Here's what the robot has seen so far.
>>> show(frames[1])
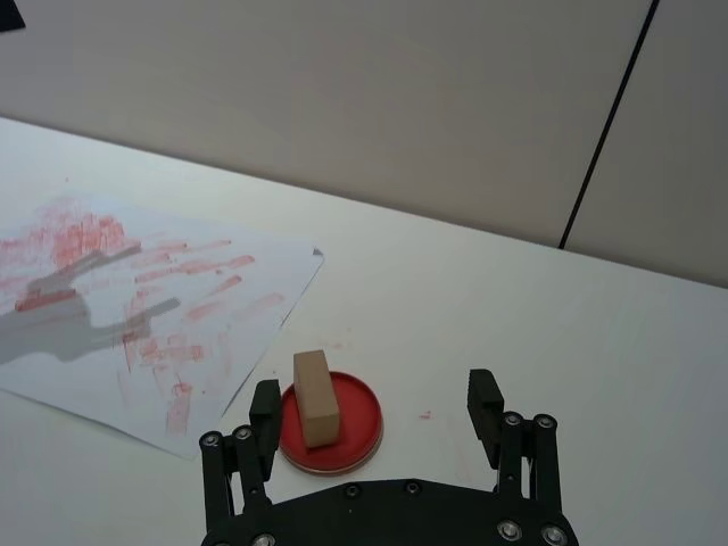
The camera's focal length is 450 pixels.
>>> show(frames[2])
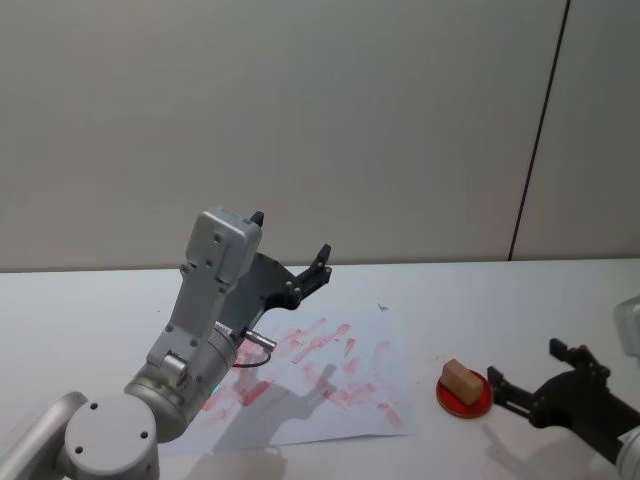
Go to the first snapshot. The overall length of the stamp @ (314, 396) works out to 0.05 meters.
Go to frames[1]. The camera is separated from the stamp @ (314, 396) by 0.24 meters.
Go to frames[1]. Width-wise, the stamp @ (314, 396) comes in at 0.02 meters.
